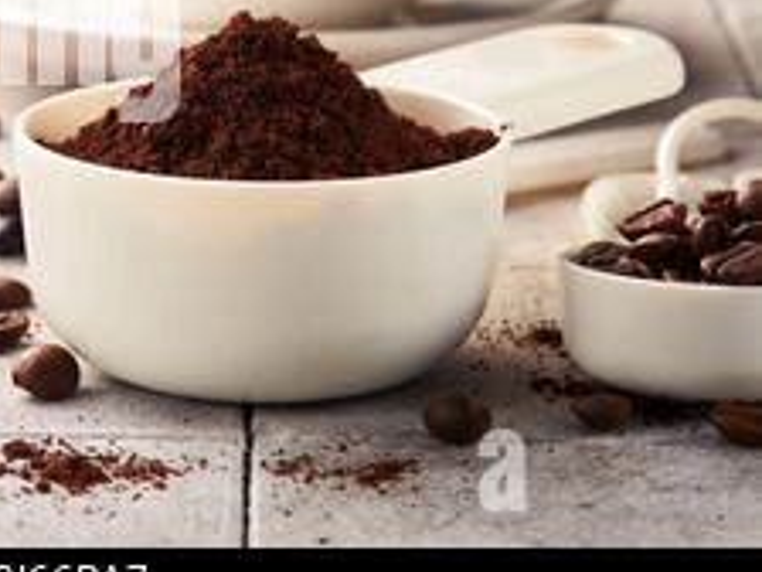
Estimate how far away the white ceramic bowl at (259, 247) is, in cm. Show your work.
Edges: (22, 225), (503, 237)
Actual size: about 7.0 cm
Apparent size = sqrt((503 - 22)^2 + (237 - 225)^2) = 481 px
Focal length: about 5490 px
Depth = focal length * actual size / apparent size = 5490 * 7.0 / 481 = 79.9 cm
